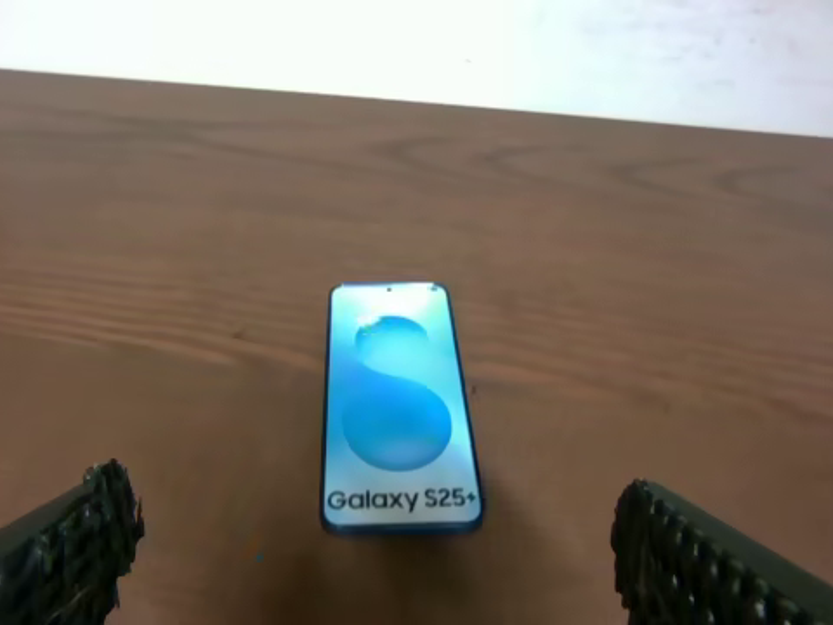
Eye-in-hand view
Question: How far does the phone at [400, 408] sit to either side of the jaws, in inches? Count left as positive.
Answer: -0.5

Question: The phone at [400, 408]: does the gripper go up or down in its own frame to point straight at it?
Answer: down

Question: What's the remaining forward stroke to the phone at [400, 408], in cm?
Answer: 16.8

